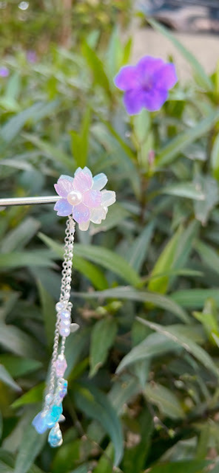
From the purple flower petal near (148, 67) to point (99, 346) it is 21.2 centimeters.
The green leaf near (138, 298) and the beaded chain tassel near (83, 212) sit about 16.5 centimeters from each other.
In this image, the depth of the green leaf near (138, 298) is roughly 48.0 centimeters.
Of the silver chain near (63, 299) and the purple flower petal near (148, 67), the one farther from the camera is the purple flower petal.
A straight line from the silver chain near (63, 299) to point (141, 175) would be 25.7 centimeters long.
From the viewpoint of this photo, the beaded chain tassel near (83, 212) is 32.5 centimeters away.
From where the picture was taken, point (141, 175) is about 58.3 centimeters away.
The camera is separated from point (144, 161) by 57.9 centimeters.
